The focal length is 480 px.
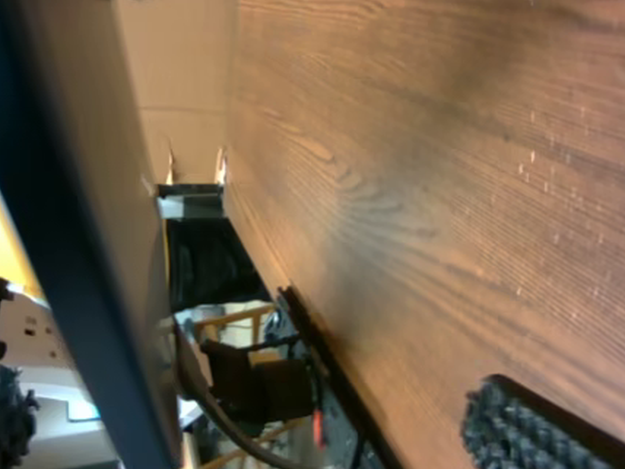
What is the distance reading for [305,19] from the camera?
1.838 feet

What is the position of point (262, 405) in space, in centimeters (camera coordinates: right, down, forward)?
(-5.0, 16.8, 46.8)

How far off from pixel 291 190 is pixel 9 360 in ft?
1.291

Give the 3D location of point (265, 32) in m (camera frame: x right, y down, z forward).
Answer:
(-0.072, -0.302, 0.699)

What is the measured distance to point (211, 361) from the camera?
44.2 cm

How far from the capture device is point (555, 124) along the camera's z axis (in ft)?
0.891

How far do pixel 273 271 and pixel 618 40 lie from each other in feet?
1.684

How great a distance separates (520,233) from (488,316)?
60mm

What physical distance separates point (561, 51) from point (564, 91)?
0.022 m

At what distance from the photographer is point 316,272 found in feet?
1.838

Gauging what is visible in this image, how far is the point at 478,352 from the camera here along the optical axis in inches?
12.98

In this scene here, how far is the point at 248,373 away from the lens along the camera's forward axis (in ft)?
1.571

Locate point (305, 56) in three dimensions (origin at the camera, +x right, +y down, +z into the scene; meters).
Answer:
(-0.009, -0.213, 0.563)

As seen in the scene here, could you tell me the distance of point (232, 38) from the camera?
2.832 feet

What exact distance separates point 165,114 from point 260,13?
0.279m

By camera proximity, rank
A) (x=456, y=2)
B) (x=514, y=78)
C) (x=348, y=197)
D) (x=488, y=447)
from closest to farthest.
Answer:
(x=488, y=447) < (x=514, y=78) < (x=456, y=2) < (x=348, y=197)

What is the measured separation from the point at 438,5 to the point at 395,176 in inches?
5.23

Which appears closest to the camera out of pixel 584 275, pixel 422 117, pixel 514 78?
pixel 584 275

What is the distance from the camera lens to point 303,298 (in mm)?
595

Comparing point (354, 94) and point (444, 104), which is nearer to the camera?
point (444, 104)

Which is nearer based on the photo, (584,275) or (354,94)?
(584,275)

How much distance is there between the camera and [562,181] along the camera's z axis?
27.0 centimetres
